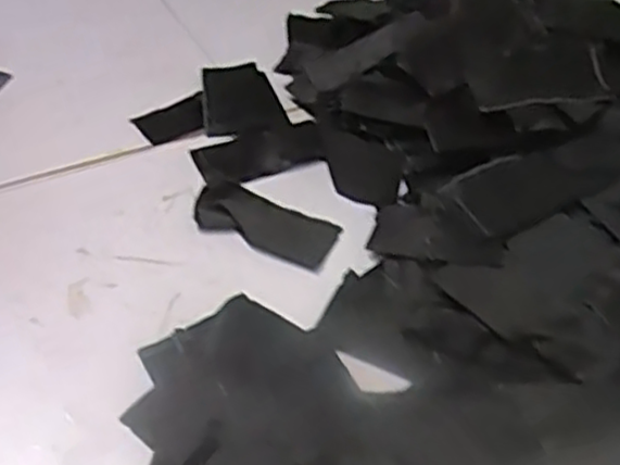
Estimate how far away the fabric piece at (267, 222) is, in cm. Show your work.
Opposite edges: (197, 198), (332, 249)
Real size ~ 11.1 cm
Size in the image = sqrt((332 - 197)**2 + (249 - 198)**2) = 144 px
Focal length ~ 780 px
Distance from the camera = focal length * real size / size in the image = 780 * 11.1 / 144 = 60.1 cm
